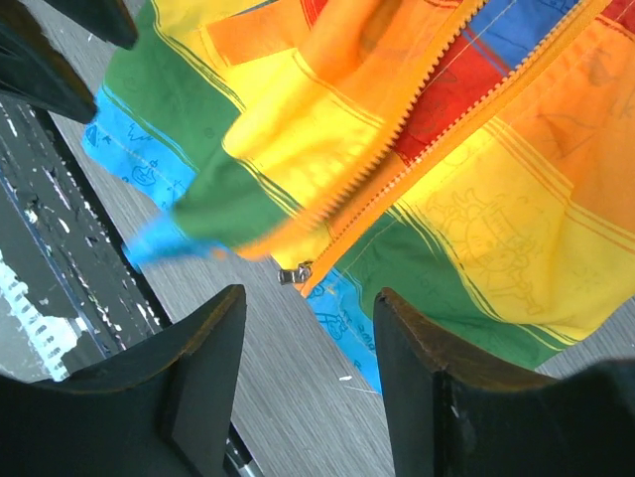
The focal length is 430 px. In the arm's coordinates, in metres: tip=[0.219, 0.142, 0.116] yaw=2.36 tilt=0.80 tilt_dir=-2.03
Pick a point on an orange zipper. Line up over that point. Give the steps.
Orange zipper: pixel (345, 238)
Where the gripper would land: (356, 259)
Offset right in the picture: about -0.006 m
Offset up in the picture: about 0.011 m
Picture right, in the arm's axes = (cos(yaw), sin(yaw)) = (cos(2.36), sin(2.36)) = (-0.710, 0.704)
Picture up, in the arm's axes = (-sin(yaw), cos(yaw)) = (-0.704, -0.710)
Move = offset right * picture right + offset up * picture up = -0.006 * (-0.710, 0.704) + 0.011 * (-0.704, -0.710) = (-0.003, -0.012) m
Target = tip + move = (0.219, 0.142) + (-0.003, -0.012) = (0.216, 0.130) m
Length of the move = sqrt((-0.003)^2 + (-0.012)^2) = 0.012 m
Lined up before the move (within 0.02 m)? 0.012 < 0.02, so yes
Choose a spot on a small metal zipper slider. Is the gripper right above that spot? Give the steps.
Small metal zipper slider: pixel (293, 277)
Where the gripper would land: (356, 259)
Offset right in the picture: about -0.044 m
Offset up in the picture: about -0.017 m
Picture right, in the arm's axes = (cos(yaw), sin(yaw)) = (cos(2.36), sin(2.36)) = (-0.710, 0.704)
Picture up, in the arm's axes = (-sin(yaw), cos(yaw)) = (-0.704, -0.710)
Move = offset right * picture right + offset up * picture up = -0.044 * (-0.710, 0.704) + (-0.017) * (-0.704, -0.710) = (0.043, -0.019) m
Target = tip + move = (0.219, 0.142) + (0.043, -0.019) = (0.262, 0.123) m
Length of the move = sqrt(0.043^2 + (-0.019)^2) = 0.047 m
Lined up (within 0.02 m)? 0.047 >= 0.02, so no
